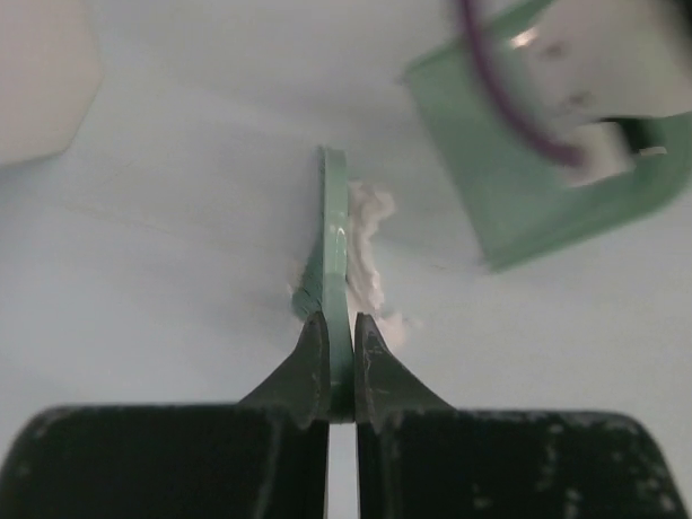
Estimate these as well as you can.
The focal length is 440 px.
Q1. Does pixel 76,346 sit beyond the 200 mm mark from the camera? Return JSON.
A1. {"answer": true}

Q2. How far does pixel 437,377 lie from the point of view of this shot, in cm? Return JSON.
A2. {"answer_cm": 30.0}

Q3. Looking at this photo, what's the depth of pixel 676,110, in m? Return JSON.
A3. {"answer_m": 0.132}

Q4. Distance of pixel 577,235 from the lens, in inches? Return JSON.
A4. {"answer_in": 10.7}

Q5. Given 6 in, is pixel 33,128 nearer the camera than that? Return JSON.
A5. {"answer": false}

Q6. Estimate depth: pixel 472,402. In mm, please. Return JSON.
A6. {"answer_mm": 297}

